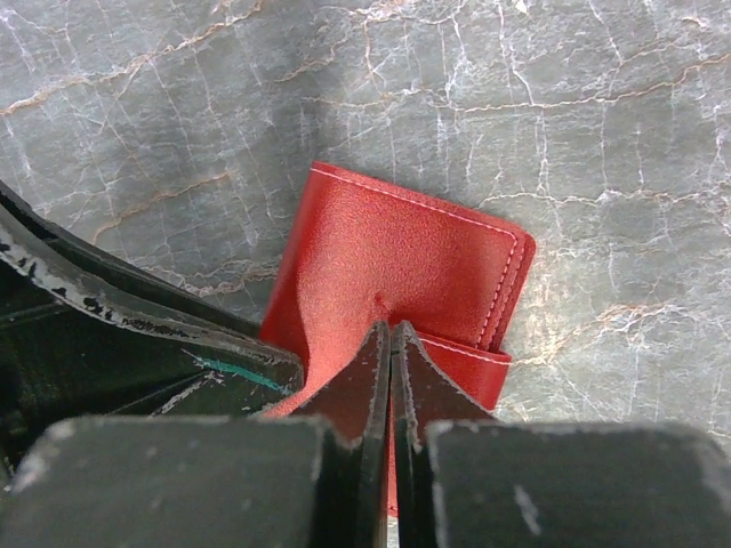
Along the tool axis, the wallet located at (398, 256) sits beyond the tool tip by 0.02 m.
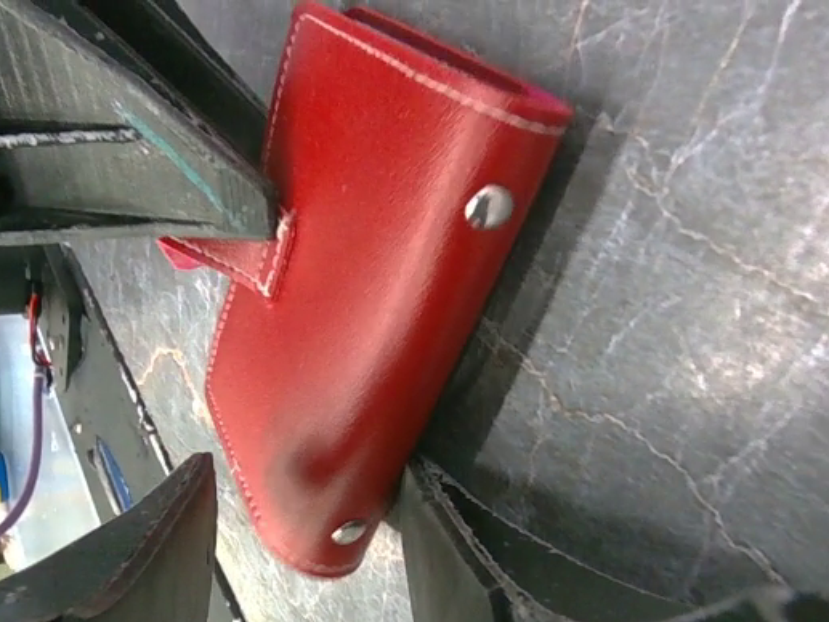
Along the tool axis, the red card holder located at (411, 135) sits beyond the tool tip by 0.02 m.
